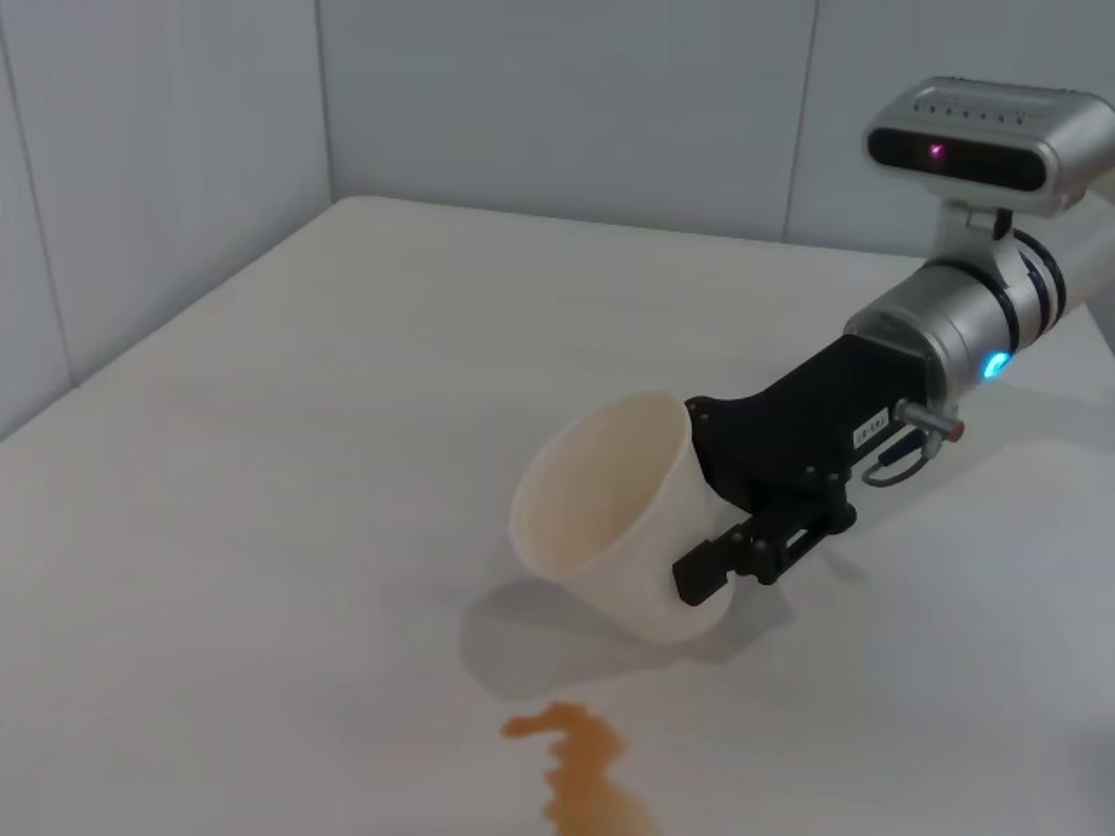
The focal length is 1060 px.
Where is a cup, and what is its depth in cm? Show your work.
Position in the image: (614, 500)
Edges: (584, 419), (646, 642)
Size in the image = √((646 − 584)² + (642 − 419)²) = 231 px
Actual size ≈ 9.2 cm
Distance from the camera = focal length × actual size / size in the image = 1060 × 9.2 / 231 = 42.2 cm
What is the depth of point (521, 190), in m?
0.898
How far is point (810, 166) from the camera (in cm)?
84.2
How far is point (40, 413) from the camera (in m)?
0.563
